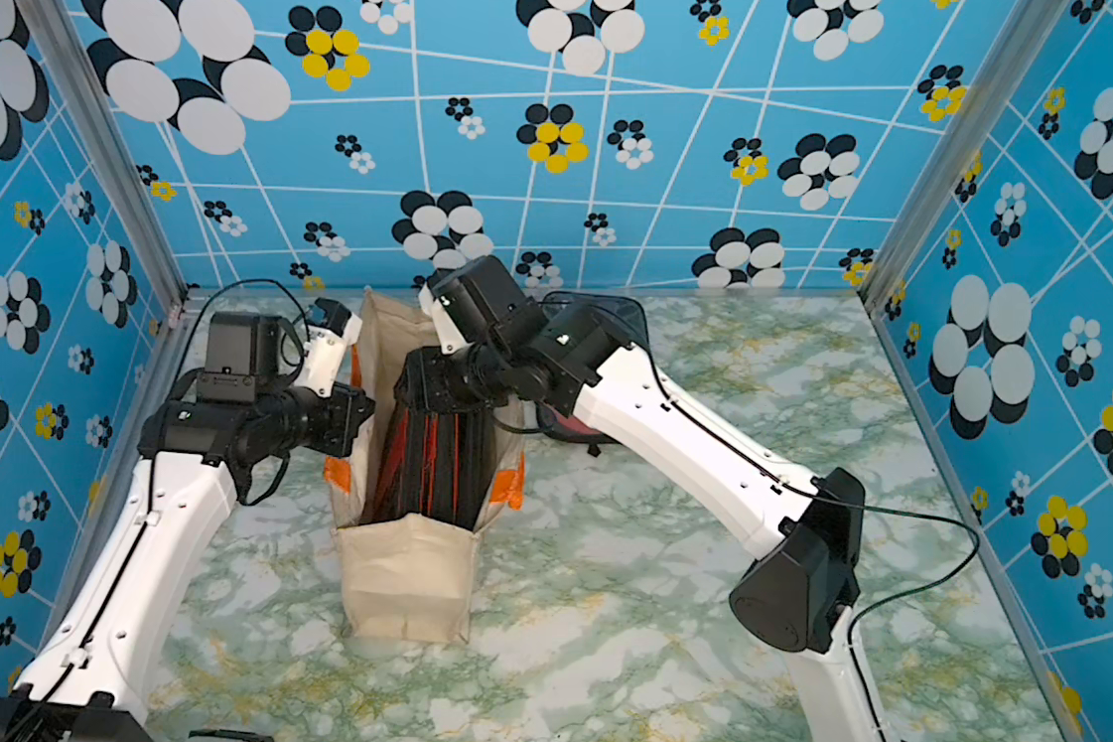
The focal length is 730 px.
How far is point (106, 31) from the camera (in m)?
0.924
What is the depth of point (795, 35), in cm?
93.0
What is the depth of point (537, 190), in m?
1.117
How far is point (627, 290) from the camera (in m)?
1.274
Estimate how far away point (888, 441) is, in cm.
104.7
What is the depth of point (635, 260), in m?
1.229
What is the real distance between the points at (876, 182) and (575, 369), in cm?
78.8
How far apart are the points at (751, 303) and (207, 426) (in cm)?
94.9
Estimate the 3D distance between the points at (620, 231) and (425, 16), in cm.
45.4
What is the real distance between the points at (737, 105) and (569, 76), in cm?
23.8
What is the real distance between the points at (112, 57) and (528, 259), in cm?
66.6
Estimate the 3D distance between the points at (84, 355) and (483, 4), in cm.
70.9
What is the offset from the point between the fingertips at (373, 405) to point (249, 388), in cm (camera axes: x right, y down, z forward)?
-7.3, -2.7, -20.1
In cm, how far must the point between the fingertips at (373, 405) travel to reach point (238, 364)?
22.3
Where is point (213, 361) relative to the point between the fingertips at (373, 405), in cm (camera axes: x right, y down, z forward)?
-10.3, -5.0, -20.0
